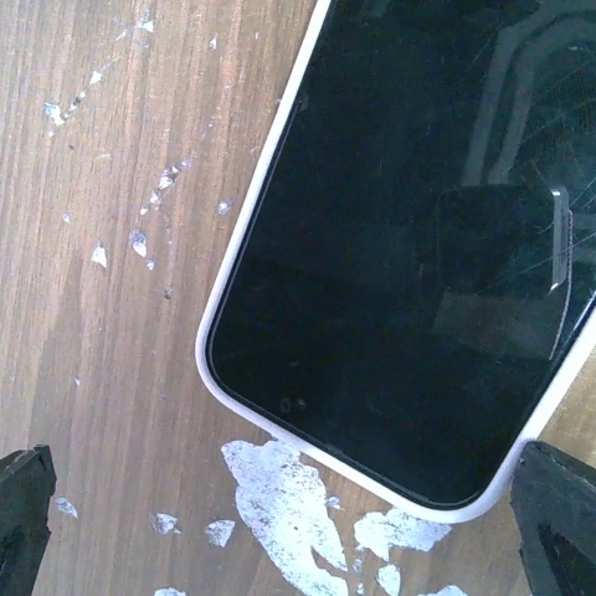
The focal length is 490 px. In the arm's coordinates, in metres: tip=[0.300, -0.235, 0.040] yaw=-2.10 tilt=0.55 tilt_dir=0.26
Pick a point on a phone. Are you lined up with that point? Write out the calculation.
Phone: at (460, 186)
Where the gripper would land: (317, 440)
Gap right in the picture ≈ 0.032 m
Gap up in the picture ≈ 0.057 m
Picture right, in the arm's axes = (cos(yaw), sin(yaw)) = (cos(-2.10), sin(-2.10)) = (-0.505, -0.863)
Picture up, in the arm's axes = (-sin(yaw), cos(yaw)) = (0.863, -0.505)
Move = gap right × picture right + gap up × picture up = 0.032 × (-0.505, -0.863) + 0.057 × (0.863, -0.505) = (0.033, -0.056) m
New position = tip + move = (0.300, -0.235) + (0.033, -0.056) = (0.333, -0.291) m
Distance to move = √(0.033² + (-0.056)²) = 0.065 m
Lined up (within 0.02 m)? 0.065 ≥ 0.02, so no
